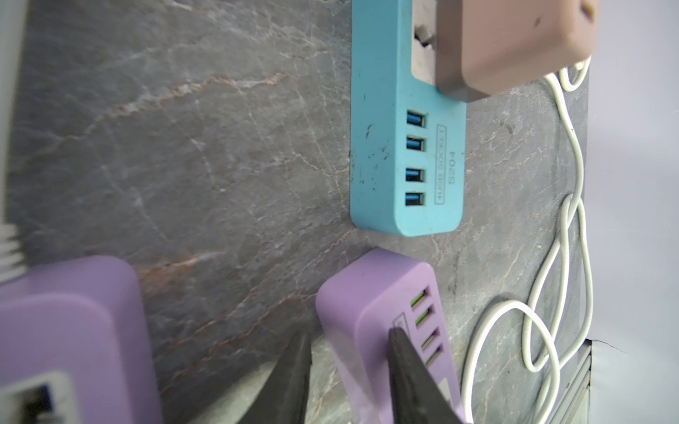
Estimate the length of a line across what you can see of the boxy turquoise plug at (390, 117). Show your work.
Actual size ≈ 5.6 cm
Edges: (351, 117), (465, 118)
Size in the image = √((465 − 351)² + (118 − 117)²) = 114 px
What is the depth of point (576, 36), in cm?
7.0
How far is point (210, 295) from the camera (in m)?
0.087
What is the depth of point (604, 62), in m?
0.356
